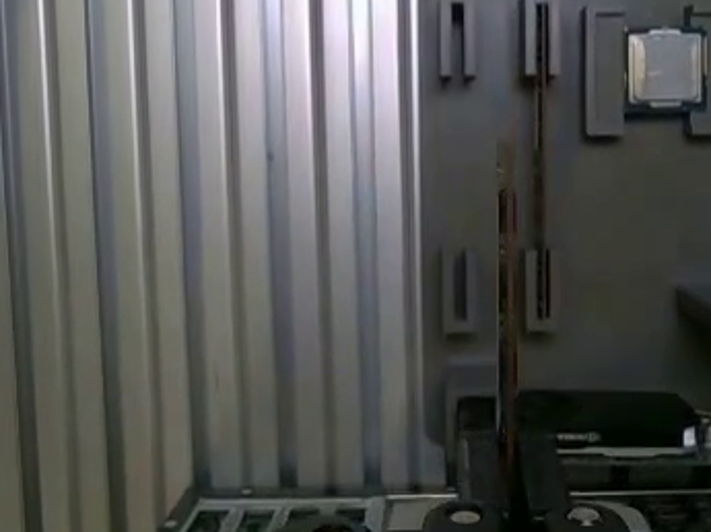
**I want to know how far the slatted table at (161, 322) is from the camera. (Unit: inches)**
14.7

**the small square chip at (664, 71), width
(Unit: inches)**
1.4

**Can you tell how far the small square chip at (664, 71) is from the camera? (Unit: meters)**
0.355

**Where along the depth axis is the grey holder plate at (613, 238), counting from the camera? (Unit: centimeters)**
37.1

